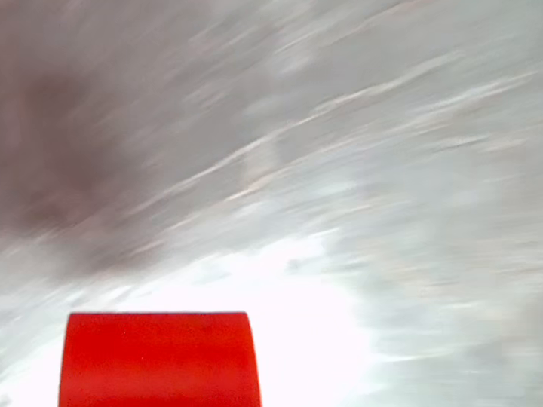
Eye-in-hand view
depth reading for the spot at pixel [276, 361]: 165 mm
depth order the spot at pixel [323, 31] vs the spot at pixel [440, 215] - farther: the spot at pixel [440, 215]
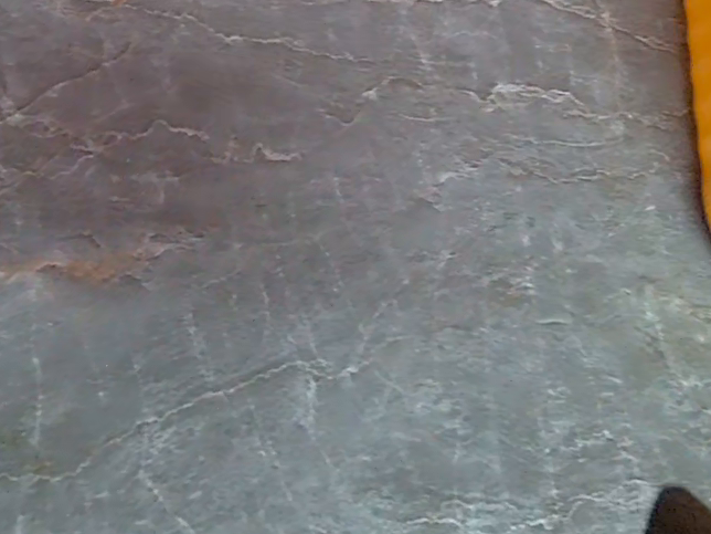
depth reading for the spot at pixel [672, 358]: 282 mm
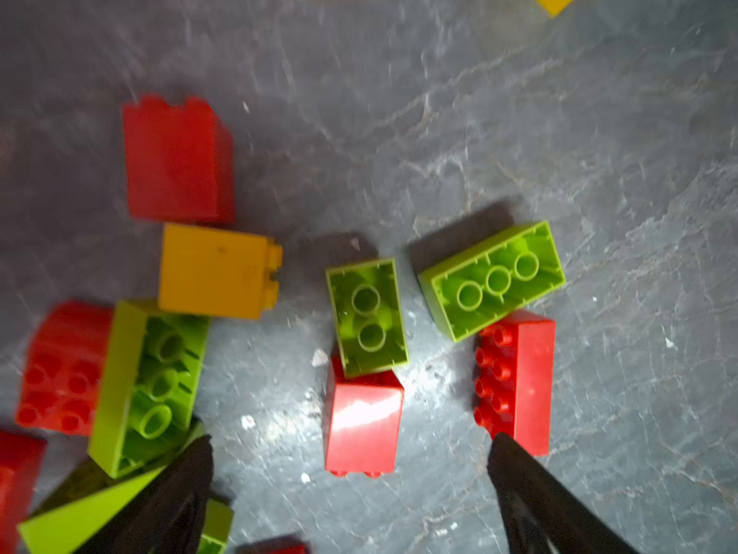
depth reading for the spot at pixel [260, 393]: 161 mm
